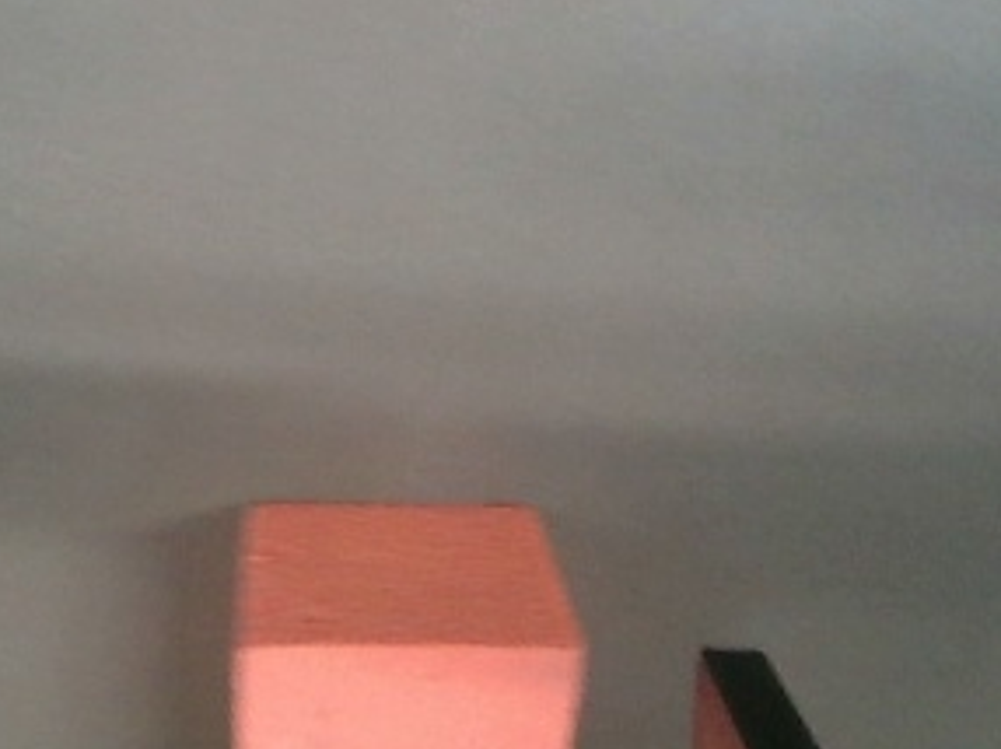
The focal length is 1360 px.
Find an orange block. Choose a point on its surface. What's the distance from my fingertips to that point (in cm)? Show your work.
Where the fingertips would meet: pixel (296, 723), depth ≈ 16.4 cm
Orange block: pixel (397, 743), depth ≈ 23.3 cm
Forward = object depth − fingertip depth = 23.3 − 16.4 = 6.9 cm
Right of the fingertips ≈ 1.3 cm
Down from the fingertips ≈ 2.9 cm
Distance = √(forward² + right² + down²) = √(6.9² + 1.3² + 2.9²) = 7.6 cm
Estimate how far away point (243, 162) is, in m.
0.268
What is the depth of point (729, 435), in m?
0.283
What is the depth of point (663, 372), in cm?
28.0
